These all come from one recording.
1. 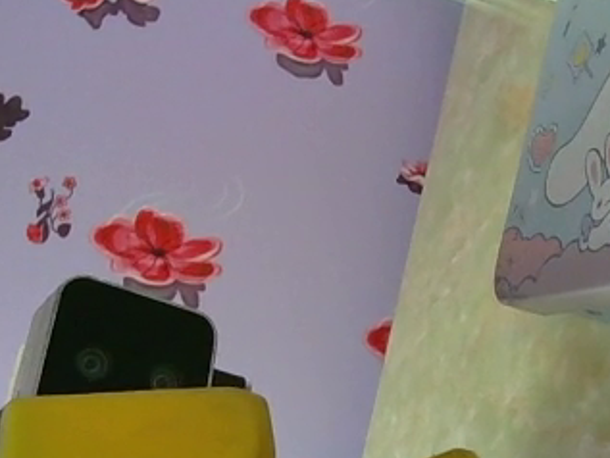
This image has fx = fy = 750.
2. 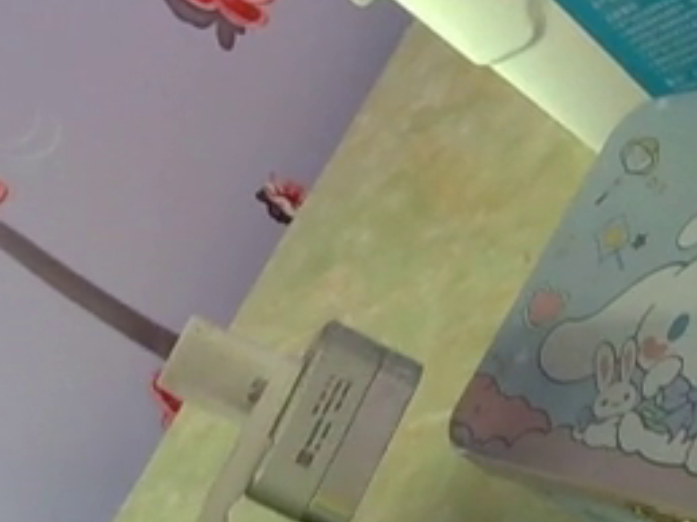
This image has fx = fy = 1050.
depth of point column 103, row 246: 782 mm.
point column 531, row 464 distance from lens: 267 mm.
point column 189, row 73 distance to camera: 831 mm.
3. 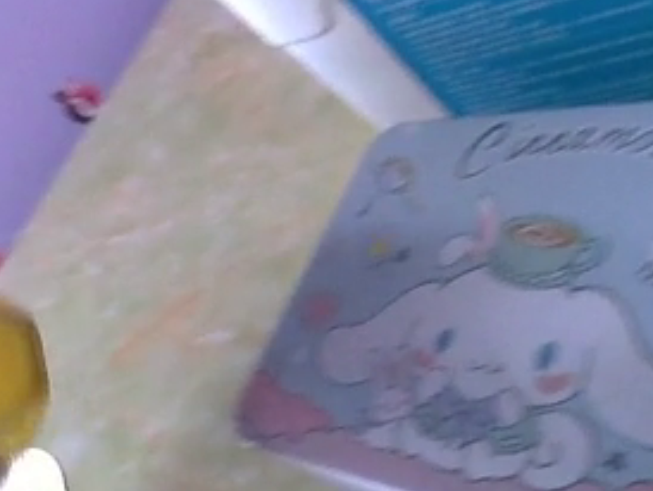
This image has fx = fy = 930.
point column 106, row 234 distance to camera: 614 mm.
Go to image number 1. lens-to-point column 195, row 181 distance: 755 mm.
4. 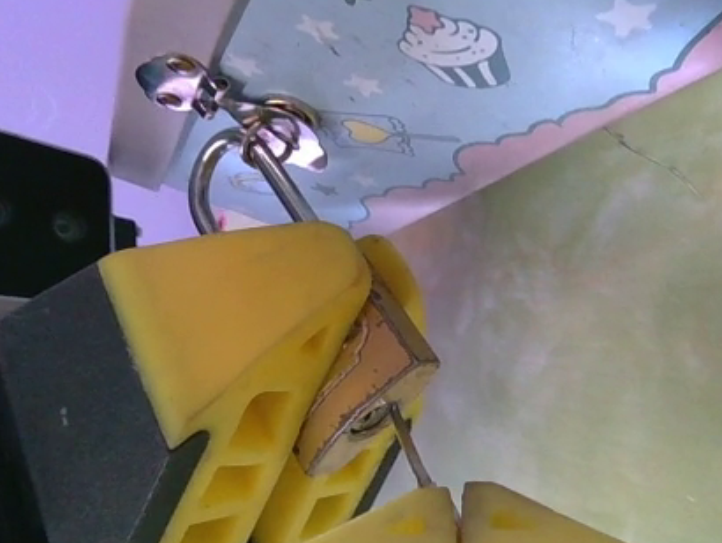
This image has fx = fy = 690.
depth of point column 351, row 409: 111 mm.
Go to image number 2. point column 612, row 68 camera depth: 352 mm.
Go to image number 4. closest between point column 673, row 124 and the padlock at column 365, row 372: The padlock at column 365, row 372.
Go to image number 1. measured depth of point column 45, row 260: 715 mm.
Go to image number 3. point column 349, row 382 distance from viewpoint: 282 mm.
